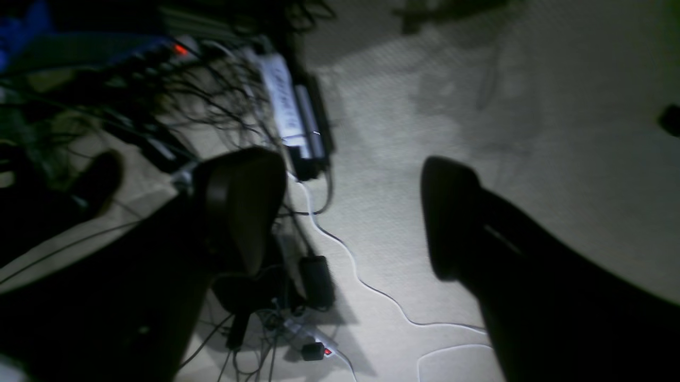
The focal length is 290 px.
**Question:** How far back from the lens is the surface at (317,25) in mm? Digits only.
**Answer:** 233

**Question:** How far back from the lens is the surface at (632,275) in mm? Digits only.
**Answer:** 278

**Question:** How far back from the lens is the surface at (532,202) in mm? Digits only.
**Answer:** 263

**Question:** How far is the surface at (317,25) from the surface at (532,202) in mm? Digits only.
**Answer:** 242

